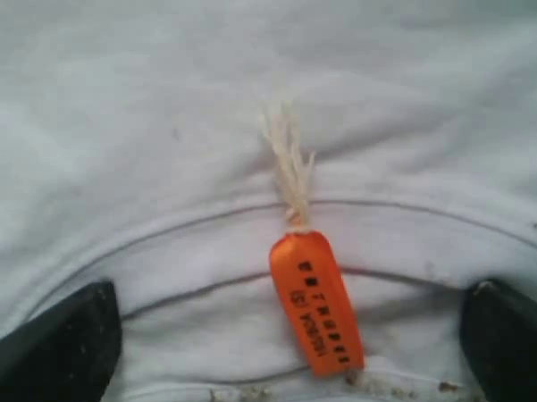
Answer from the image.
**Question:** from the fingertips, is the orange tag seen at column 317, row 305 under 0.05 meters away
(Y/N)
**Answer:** Y

